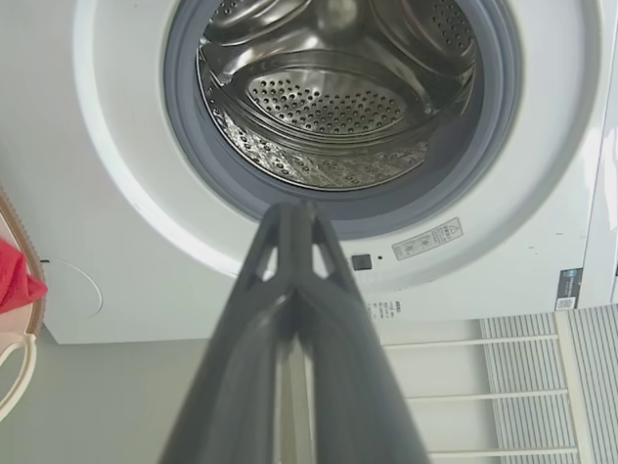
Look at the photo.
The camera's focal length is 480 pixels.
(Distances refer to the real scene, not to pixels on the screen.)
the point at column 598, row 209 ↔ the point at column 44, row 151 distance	0.581 m.
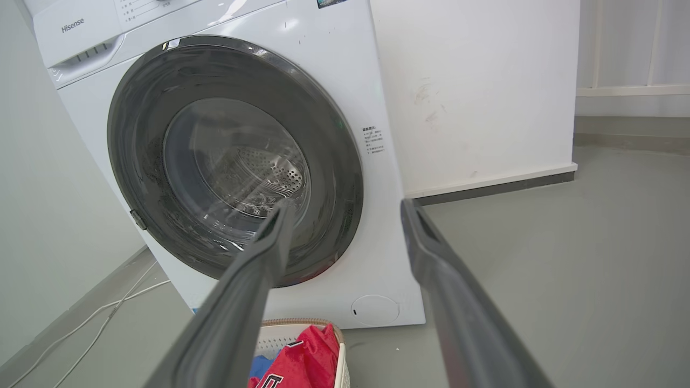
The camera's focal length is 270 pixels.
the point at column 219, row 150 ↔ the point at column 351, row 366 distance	0.558 m.
